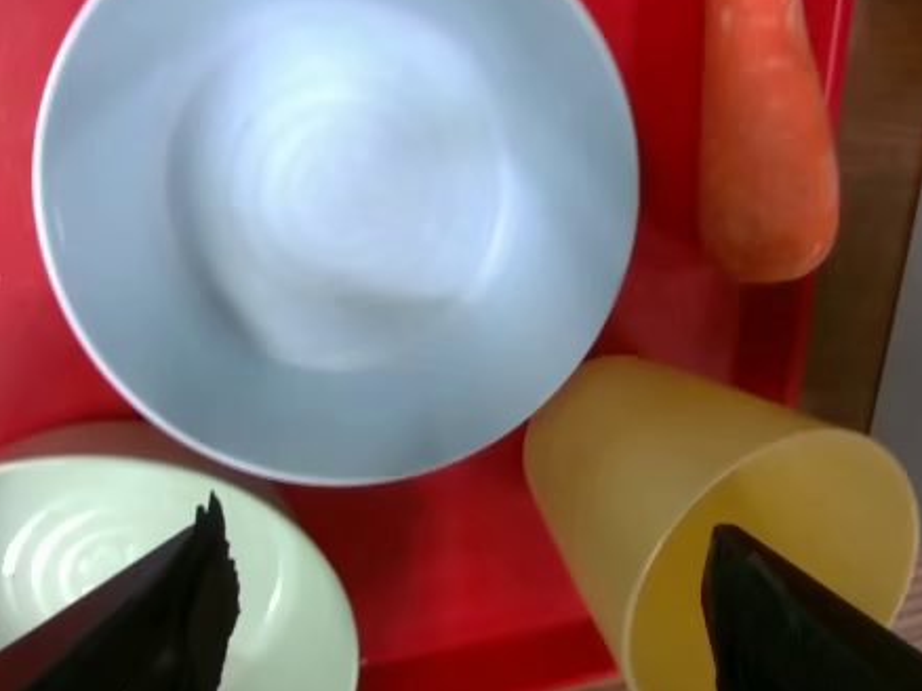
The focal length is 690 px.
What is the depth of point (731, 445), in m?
0.135
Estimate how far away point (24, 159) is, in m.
0.159
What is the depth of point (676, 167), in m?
0.206
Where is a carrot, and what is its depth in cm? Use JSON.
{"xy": [767, 161], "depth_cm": 18.1}
